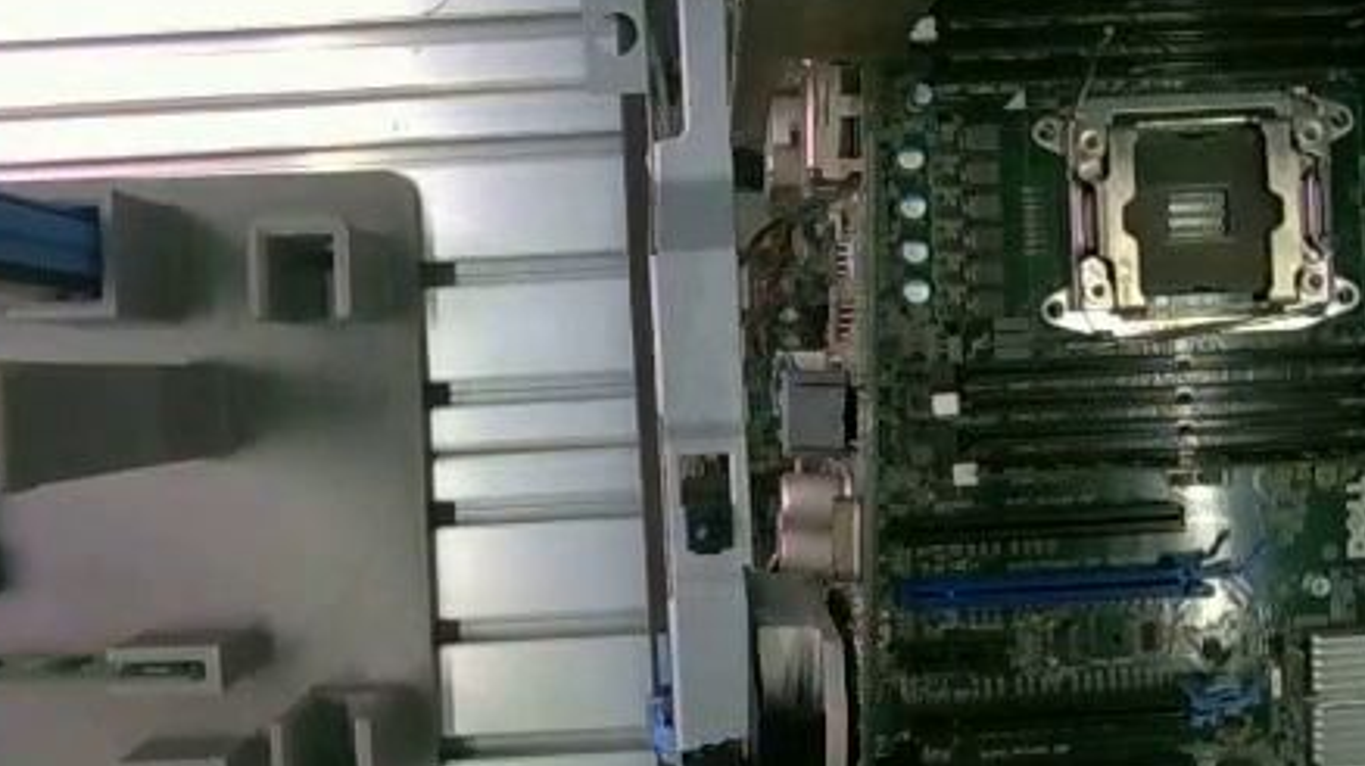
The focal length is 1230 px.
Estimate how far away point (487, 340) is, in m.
0.41
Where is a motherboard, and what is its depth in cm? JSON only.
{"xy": [1241, 247], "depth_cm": 38.6}
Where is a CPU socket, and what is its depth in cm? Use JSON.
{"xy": [1201, 188], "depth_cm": 38.5}
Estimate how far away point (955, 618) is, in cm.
39.3
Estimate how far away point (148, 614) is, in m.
0.40
